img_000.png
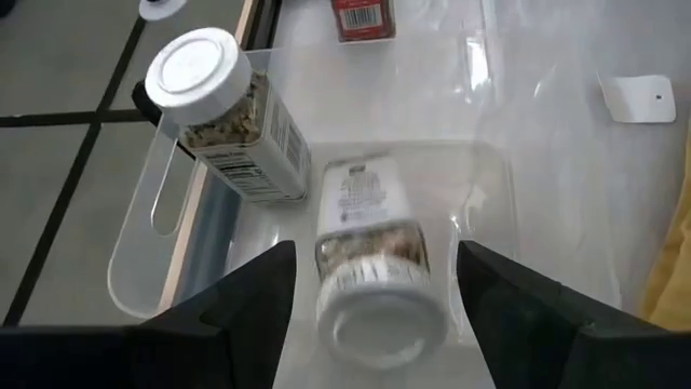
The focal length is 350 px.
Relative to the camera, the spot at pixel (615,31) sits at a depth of 232 millimetres.
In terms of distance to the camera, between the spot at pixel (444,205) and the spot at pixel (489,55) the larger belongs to the spot at pixel (489,55).
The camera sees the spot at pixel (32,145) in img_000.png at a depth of 1594 millimetres.
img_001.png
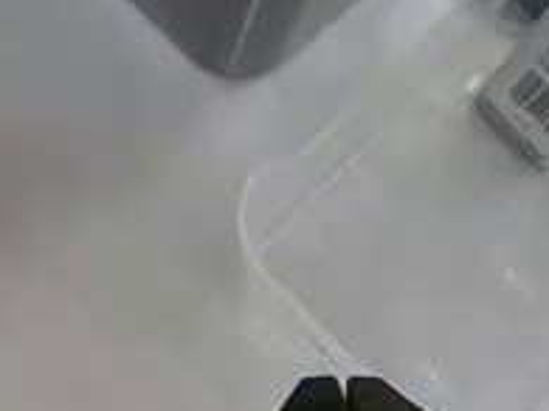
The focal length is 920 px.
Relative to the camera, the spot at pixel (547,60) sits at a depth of 322 millimetres.
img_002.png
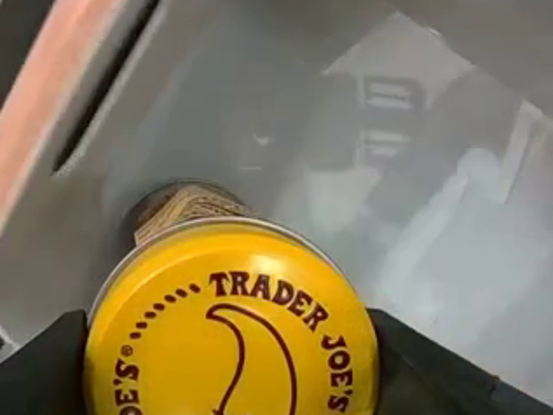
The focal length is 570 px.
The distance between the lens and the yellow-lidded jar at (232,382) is 82 millimetres.
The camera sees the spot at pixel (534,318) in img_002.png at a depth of 219 millimetres.
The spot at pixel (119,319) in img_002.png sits 78 millimetres from the camera.
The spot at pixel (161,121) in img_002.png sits 198 millimetres from the camera.
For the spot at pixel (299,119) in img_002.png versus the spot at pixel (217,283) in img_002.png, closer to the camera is the spot at pixel (217,283) in img_002.png.
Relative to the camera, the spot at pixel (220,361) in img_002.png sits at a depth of 81 millimetres.
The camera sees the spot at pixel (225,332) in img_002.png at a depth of 81 millimetres.
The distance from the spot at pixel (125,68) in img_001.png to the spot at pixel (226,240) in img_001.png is 80 millimetres.
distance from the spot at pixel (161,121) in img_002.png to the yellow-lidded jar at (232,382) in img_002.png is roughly 134 millimetres
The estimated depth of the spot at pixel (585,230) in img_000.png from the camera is 188 millimetres.
